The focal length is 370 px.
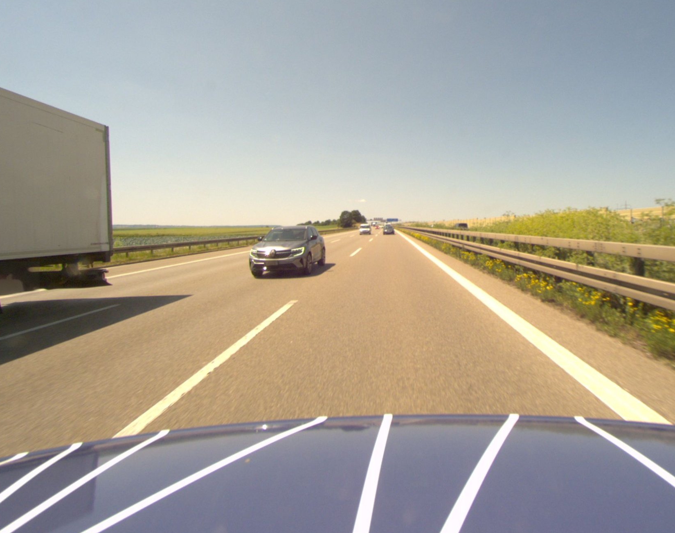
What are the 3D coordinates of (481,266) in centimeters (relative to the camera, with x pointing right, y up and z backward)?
(514, -2, -1252)

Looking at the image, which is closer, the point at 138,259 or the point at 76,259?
the point at 76,259

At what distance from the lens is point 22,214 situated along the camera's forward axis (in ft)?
24.1

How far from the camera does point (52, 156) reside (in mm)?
7841

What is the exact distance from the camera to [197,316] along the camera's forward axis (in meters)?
7.82

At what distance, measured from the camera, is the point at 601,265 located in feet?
20.0

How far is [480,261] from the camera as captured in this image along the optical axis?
12.9m

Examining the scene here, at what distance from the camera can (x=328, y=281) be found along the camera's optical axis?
11.4 m

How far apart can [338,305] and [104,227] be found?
5652 millimetres

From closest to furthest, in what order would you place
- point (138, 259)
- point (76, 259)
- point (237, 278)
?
1. point (76, 259)
2. point (237, 278)
3. point (138, 259)

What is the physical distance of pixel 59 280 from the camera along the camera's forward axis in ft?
31.5

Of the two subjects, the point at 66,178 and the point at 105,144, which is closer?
the point at 66,178

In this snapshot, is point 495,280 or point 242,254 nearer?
point 495,280

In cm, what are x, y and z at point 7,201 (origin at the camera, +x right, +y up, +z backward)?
(-542, 115, -707)

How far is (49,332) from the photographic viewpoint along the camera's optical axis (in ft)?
24.0

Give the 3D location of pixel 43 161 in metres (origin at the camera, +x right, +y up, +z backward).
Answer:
(-5.38, 2.01, -7.68)

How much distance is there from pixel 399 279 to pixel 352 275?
193 cm

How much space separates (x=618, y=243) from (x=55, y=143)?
10970mm

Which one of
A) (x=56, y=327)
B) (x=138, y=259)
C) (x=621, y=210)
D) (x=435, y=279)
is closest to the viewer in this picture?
(x=56, y=327)

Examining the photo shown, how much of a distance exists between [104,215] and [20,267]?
223cm

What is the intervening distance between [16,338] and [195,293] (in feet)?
12.8

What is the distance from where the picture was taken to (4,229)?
704 centimetres

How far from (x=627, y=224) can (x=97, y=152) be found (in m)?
12.3
